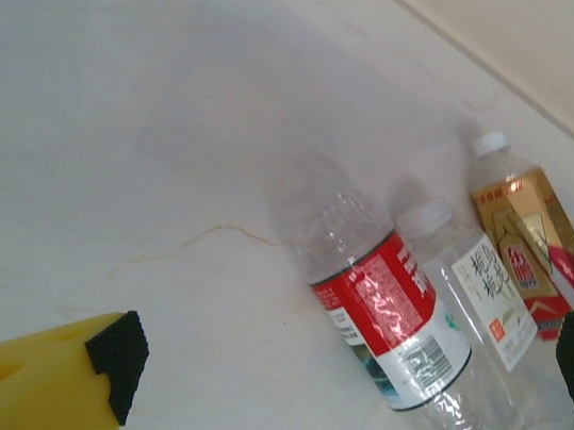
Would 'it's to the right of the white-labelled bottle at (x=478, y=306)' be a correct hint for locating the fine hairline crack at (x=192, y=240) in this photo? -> no
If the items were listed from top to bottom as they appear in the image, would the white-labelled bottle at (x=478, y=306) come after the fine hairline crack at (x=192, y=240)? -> yes
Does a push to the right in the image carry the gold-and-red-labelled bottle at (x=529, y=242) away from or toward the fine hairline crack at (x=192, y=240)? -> away from
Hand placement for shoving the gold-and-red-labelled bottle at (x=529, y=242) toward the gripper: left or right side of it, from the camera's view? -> right
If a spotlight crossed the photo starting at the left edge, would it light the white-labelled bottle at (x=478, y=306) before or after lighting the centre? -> after
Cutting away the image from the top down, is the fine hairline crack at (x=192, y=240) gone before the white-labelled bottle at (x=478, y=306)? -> yes
